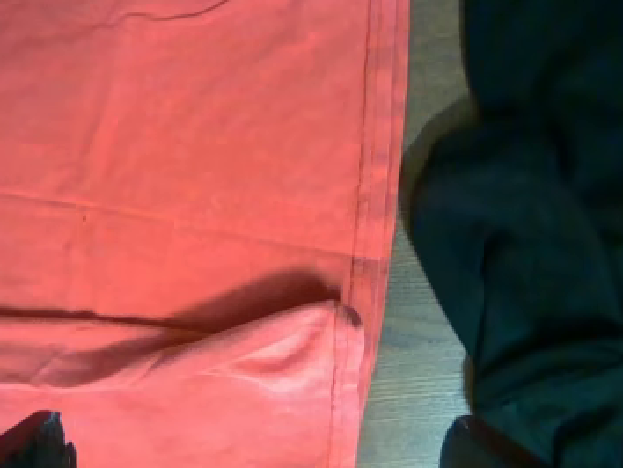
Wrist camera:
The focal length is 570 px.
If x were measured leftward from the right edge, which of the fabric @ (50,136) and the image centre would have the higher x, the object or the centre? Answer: the object
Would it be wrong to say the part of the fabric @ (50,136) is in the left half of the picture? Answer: no
